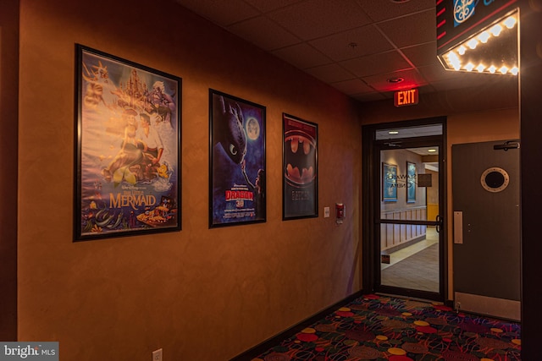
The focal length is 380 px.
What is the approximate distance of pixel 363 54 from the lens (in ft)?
13.1

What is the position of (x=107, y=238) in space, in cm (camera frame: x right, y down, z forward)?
(-106, 38, 246)

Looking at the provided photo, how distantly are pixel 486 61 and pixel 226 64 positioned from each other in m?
2.16

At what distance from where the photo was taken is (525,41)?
142cm

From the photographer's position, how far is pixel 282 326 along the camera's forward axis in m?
4.14

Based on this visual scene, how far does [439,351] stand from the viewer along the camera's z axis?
3.87m

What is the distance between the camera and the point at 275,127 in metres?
4.10

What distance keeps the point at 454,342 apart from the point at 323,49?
3429mm

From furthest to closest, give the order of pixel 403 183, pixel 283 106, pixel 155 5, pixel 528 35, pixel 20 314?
1. pixel 403 183
2. pixel 283 106
3. pixel 155 5
4. pixel 20 314
5. pixel 528 35

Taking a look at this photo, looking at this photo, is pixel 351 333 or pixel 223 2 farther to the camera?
pixel 351 333

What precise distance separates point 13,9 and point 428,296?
5820 mm

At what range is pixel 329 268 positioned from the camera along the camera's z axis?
5059 millimetres

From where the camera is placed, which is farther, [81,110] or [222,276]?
[222,276]

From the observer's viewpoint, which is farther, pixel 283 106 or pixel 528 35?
pixel 283 106

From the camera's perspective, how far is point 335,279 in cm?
521

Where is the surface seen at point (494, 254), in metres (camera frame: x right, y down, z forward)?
(2.96, 0.97, 5.00)

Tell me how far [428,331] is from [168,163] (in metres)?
3.57

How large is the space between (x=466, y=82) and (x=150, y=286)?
4.59 m

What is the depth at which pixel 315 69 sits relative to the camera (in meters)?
4.50

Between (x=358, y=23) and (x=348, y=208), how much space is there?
9.83ft

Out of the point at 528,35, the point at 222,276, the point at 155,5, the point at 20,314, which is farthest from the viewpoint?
the point at 222,276

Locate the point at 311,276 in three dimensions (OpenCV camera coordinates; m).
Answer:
(0.49, 1.19, 4.66)

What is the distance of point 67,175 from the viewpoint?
225 cm
